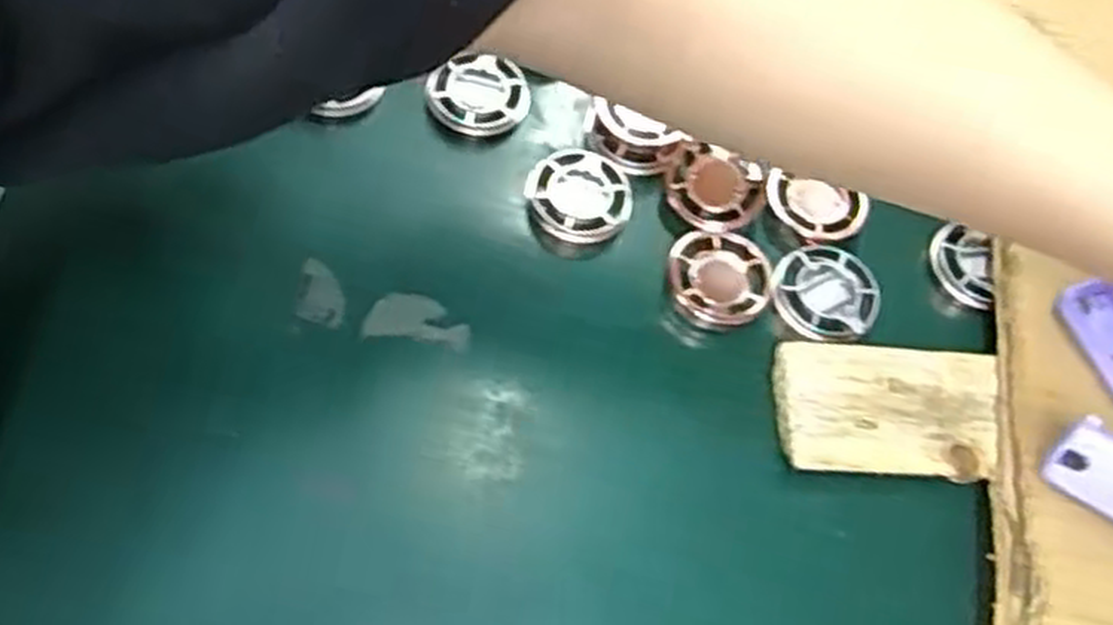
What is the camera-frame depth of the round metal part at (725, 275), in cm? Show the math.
Opposite edges: (665, 280), (770, 280)
Physical span parallel to the image plane ≈ 4.0 cm
Apparent span = 770 - 665 = 105 px
Focal length ≈ 1000 px
Depth = focal length · physical span / apparent span = 1000 · 4.0 / 105 = 38.1 cm
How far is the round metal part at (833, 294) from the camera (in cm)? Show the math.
Opposite edges: (771, 295), (881, 295)
Physical span parallel to the image plane ≈ 4.2 cm
Apparent span = 881 - 771 = 110 px
Depth = focal length · physical span / apparent span = 1000 · 4.2 / 110 = 38.2 cm
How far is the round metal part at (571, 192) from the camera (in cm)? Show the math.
Opposite edges: (523, 196), (633, 196)
Physical span parallel to the image plane ≈ 4.3 cm
Apparent span = 633 - 523 = 110 px
Depth = focal length · physical span / apparent span = 1000 · 4.3 / 110 = 39.1 cm
